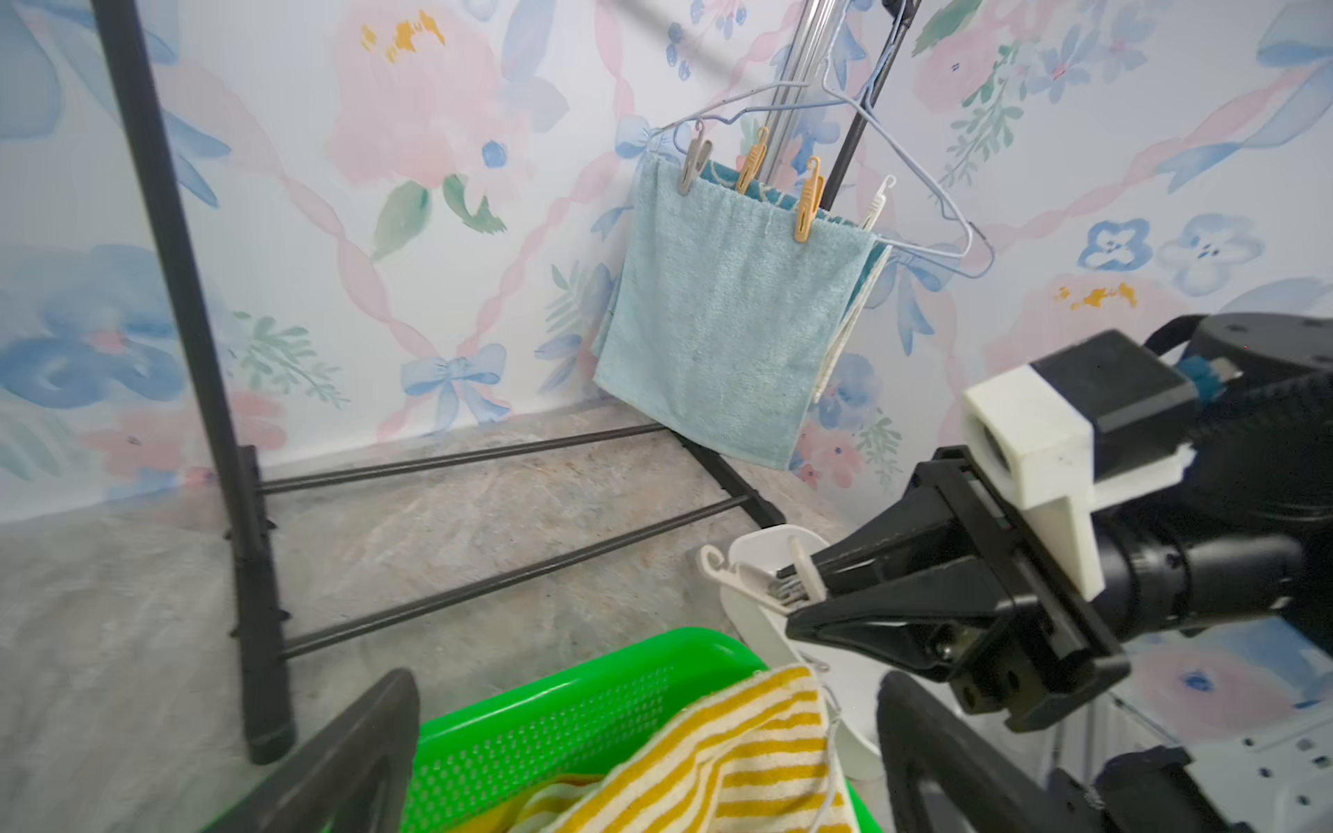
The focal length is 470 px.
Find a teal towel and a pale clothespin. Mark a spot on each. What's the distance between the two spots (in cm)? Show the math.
Teal towel: at (738, 302), depth ≈ 55.7 cm
Pale clothespin: at (812, 192), depth ≈ 47.1 cm
Gap in the image plane ≈ 10.2 cm
Depth gap = 55.7 − 47.1 = 8.6 cm
Straight-line distance = √(gap in the image plane² + depth gap²) = √(10.2² + 8.6²) = 13.3 cm
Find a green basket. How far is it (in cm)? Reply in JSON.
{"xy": [576, 721], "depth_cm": 33.2}
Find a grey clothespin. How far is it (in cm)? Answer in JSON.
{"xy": [700, 146], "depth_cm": 53.3}
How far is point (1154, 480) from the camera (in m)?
0.139
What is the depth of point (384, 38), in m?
0.416
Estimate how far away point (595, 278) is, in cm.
71.7
